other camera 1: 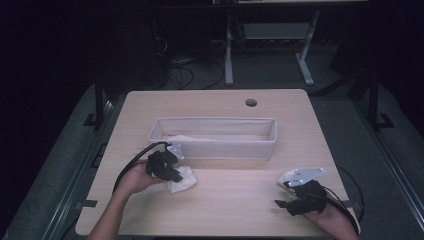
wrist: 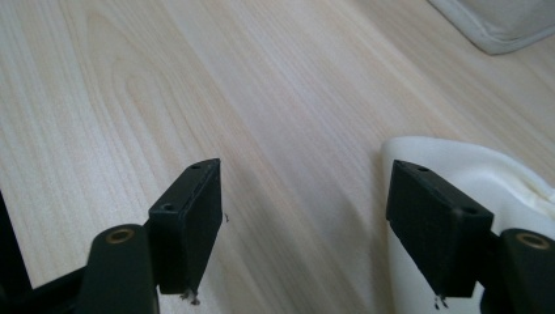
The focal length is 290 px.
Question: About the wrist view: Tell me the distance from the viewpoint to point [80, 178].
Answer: 12.7 cm

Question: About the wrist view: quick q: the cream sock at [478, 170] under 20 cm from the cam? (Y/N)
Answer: Y

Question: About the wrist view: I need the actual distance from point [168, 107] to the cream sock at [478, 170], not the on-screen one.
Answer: 14.4 cm

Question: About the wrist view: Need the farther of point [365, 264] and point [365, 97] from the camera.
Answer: Point [365, 97]

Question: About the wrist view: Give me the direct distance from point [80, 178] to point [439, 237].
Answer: 14.1 cm

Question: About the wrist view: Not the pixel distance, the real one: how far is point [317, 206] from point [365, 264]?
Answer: 3.1 cm

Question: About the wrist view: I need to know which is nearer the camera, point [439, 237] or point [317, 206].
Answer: Point [439, 237]

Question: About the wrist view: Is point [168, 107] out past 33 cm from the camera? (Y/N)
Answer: N

